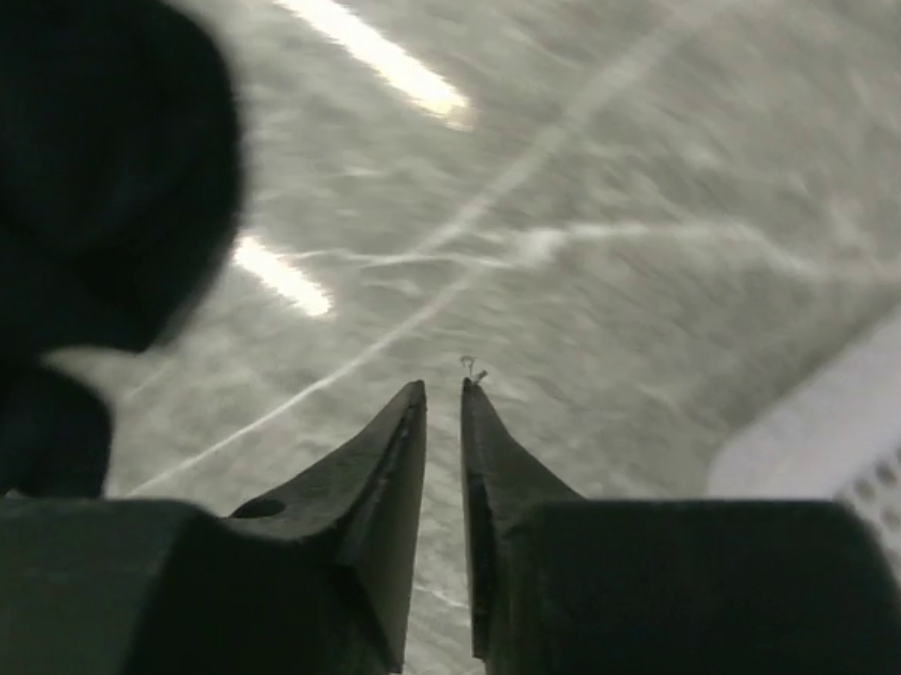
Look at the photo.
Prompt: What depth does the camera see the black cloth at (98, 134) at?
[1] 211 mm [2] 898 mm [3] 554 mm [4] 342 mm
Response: 1

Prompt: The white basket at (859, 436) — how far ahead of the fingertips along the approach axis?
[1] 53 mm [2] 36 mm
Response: 2

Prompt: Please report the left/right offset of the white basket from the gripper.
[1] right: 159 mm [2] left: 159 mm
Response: 1

